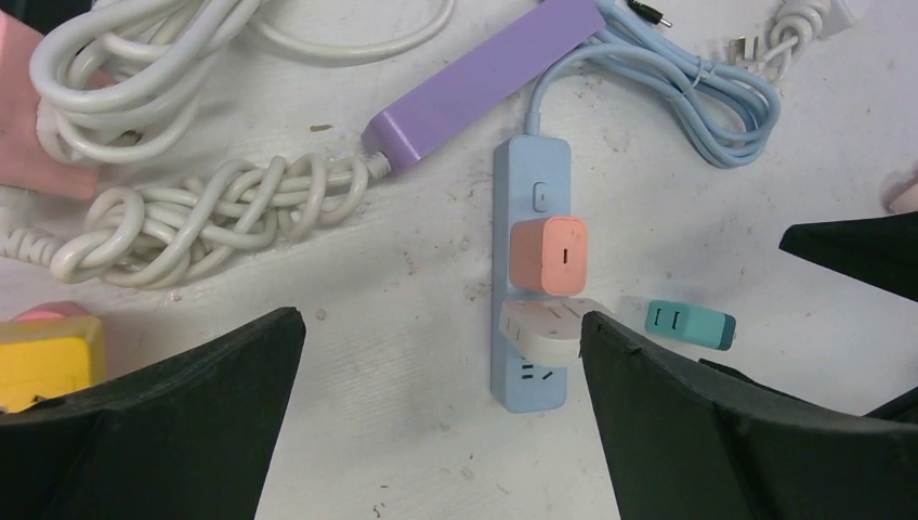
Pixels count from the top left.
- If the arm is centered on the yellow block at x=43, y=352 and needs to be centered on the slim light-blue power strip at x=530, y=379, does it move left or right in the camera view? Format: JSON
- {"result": "right"}
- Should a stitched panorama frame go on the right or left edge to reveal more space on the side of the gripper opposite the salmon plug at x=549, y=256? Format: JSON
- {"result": "left"}
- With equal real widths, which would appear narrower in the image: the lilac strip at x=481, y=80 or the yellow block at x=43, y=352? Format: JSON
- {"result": "the lilac strip"}
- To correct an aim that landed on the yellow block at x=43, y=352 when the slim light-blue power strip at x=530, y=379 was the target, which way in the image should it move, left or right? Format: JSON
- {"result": "right"}
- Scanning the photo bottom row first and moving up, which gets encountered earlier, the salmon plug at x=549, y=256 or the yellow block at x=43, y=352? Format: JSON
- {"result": "the yellow block"}
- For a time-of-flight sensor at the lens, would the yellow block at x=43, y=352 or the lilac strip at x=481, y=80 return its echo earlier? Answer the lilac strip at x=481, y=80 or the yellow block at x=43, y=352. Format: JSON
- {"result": "the yellow block"}
